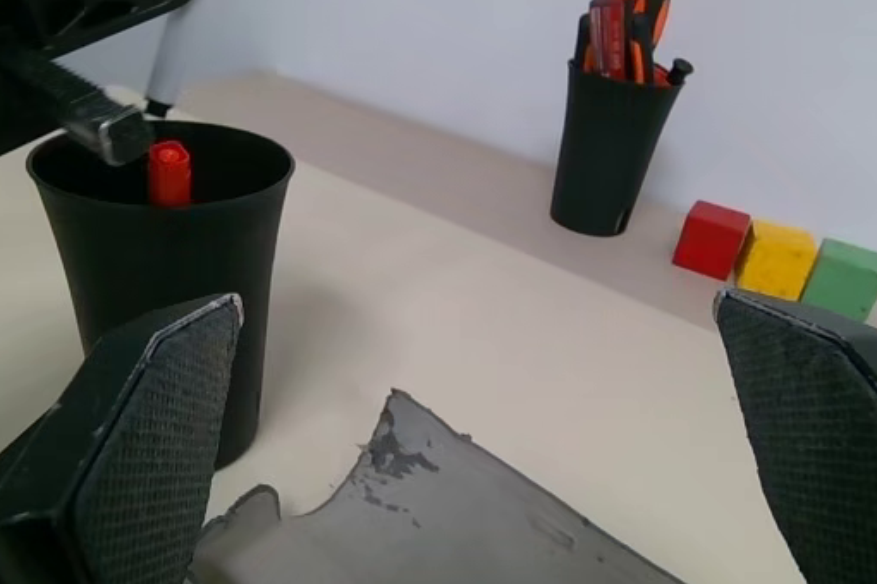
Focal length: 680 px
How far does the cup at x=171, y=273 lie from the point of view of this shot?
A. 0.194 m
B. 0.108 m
A
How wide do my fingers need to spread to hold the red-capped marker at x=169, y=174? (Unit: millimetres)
11 mm
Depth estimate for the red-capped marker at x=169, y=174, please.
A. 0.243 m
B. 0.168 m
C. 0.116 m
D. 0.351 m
B
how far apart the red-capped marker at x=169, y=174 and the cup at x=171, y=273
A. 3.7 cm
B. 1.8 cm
A
